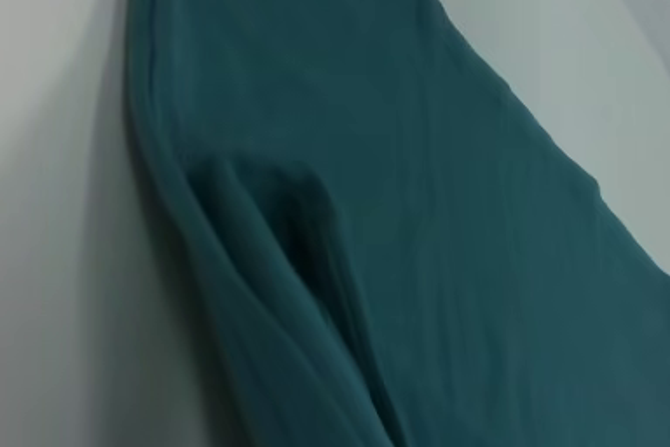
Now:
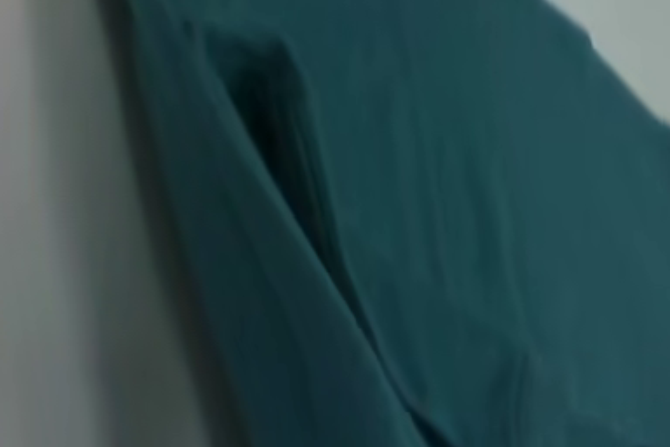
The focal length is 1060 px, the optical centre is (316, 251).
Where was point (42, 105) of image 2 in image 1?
[116, 299]
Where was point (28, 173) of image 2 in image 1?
[98, 364]
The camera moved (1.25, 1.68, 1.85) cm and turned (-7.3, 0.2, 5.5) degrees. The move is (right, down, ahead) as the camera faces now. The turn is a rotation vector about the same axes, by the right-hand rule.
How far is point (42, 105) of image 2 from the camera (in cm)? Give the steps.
Same point in image 1: (116, 299)
Lens distortion: small
With the camera's turn undone = (116, 299) rotated by (7.3, -0.2, -5.5) degrees = (111, 183)
Shift in y = 183 − 105 = 78 px
Pixels from centre = 183 − 251 = -68 px
Depth = (focal length × move down − pixels from centre × move ahead) / shift = (1060 × 1.68 − (-68) × 1.85) / 78 = (1780.8 − (-125.8)) / 78 = 1906.6 / 78 = 24.4 cm
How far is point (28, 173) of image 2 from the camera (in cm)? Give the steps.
Same point in image 1: (98, 364)
Lens distortion: small
With the camera's turn undone = (98, 364) rotated by (7.3, -0.2, -5.5) degrees = (101, 249)
Shift in y = 249 − 173 = 76 px
Pixels from centre = 249 − 251 = -2 px
Depth = (focal length × move down − pixels from centre × move ahead) / shift = (1060 × 1.68 − (-2) × 1.85) / 76 = (1780.8 − (-3.7)) / 76 = 1784.5 / 76 = 23.5 cm
